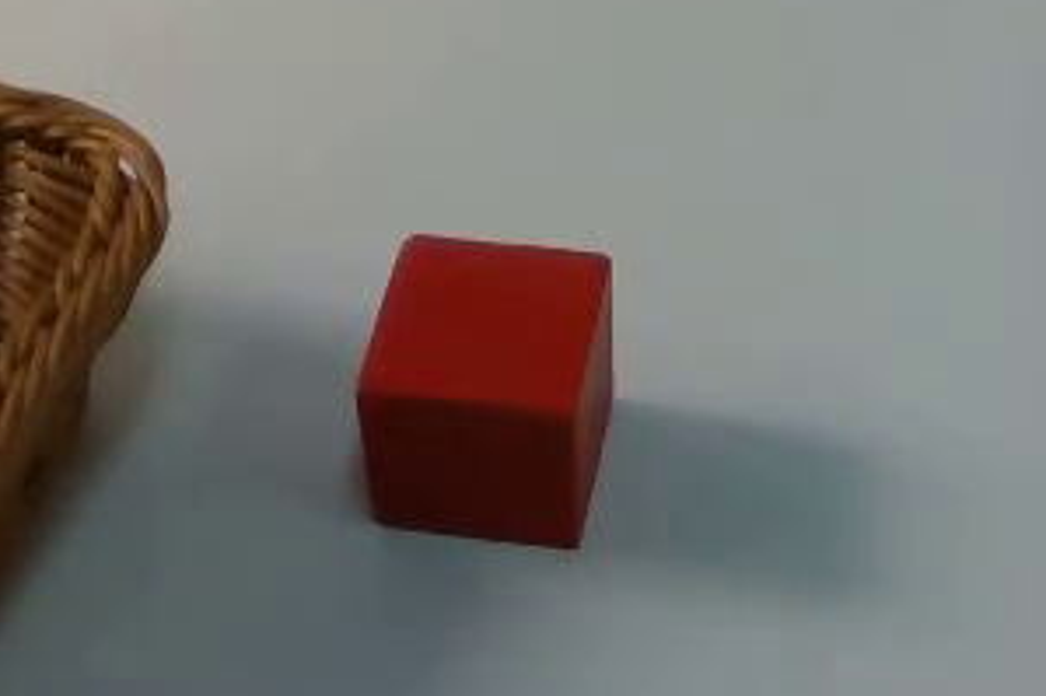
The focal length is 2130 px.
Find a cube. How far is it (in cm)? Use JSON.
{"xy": [491, 389], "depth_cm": 46.0}
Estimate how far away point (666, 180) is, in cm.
57.7
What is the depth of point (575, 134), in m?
0.590
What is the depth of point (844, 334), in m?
0.538
